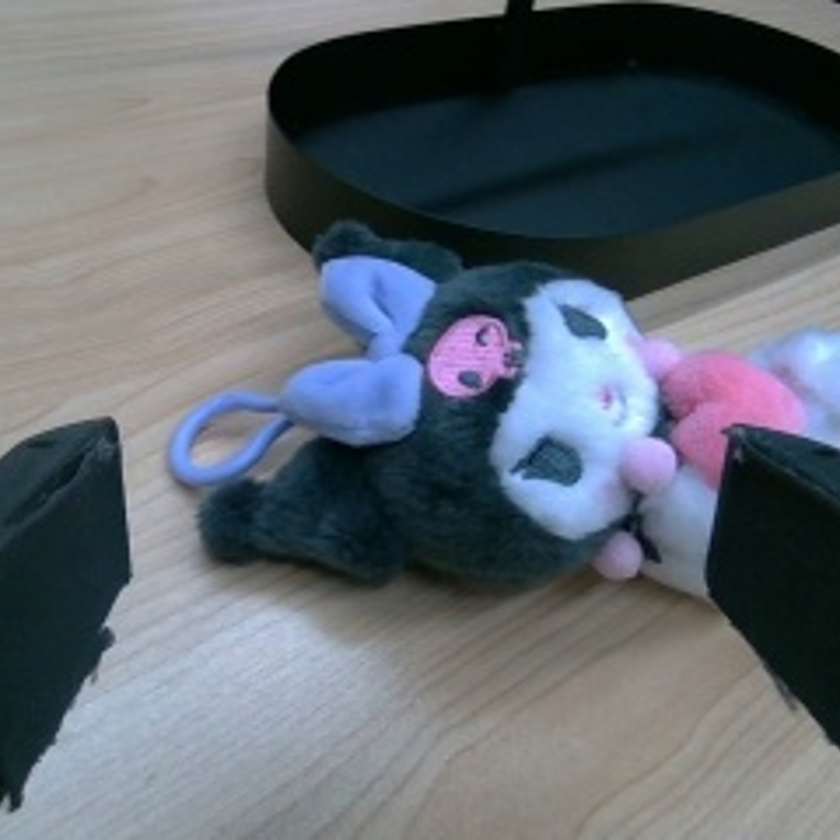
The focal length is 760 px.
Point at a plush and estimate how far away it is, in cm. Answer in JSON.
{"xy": [509, 463], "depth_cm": 14.1}
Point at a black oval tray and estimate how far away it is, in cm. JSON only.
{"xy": [621, 141], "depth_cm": 33.3}
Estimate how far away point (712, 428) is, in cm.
14.1
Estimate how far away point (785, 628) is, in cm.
8.2
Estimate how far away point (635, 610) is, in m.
0.168
